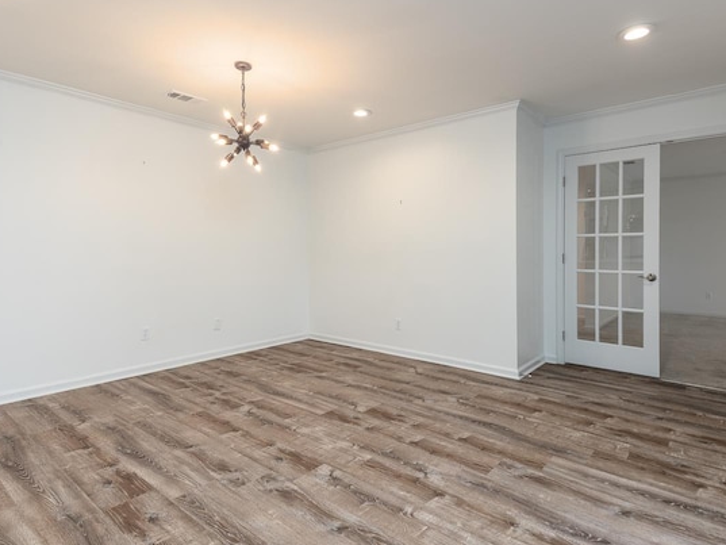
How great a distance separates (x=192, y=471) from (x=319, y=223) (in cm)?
392

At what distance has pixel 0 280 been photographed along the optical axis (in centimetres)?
352

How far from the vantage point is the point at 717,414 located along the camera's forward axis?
10.5ft

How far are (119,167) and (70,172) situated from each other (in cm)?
42

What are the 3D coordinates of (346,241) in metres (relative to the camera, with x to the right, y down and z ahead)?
(-0.21, -0.41, 5.59)

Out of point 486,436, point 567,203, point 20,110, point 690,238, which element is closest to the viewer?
point 486,436

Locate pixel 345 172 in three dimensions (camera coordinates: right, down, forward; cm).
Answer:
(-22, -129, 554)

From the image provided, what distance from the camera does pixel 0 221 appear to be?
352 cm

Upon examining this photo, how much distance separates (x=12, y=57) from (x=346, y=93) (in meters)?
2.51

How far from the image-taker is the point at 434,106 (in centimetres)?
415

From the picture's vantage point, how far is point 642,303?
4136mm

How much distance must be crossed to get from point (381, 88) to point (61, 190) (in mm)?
2955

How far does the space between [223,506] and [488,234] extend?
10.7ft

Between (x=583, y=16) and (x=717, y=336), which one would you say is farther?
(x=717, y=336)

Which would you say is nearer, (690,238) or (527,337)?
(527,337)

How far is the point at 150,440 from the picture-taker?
2822 millimetres

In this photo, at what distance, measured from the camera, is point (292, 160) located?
229 inches

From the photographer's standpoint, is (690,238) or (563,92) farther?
(690,238)

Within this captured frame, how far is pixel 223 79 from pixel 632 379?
4.58 m

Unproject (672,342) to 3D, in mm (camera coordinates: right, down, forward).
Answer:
(4097, 929, 5601)

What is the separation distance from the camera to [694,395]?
3606mm

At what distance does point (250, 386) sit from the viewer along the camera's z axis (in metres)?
3.96

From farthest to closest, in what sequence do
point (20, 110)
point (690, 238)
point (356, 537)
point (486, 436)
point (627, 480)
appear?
1. point (690, 238)
2. point (20, 110)
3. point (486, 436)
4. point (627, 480)
5. point (356, 537)
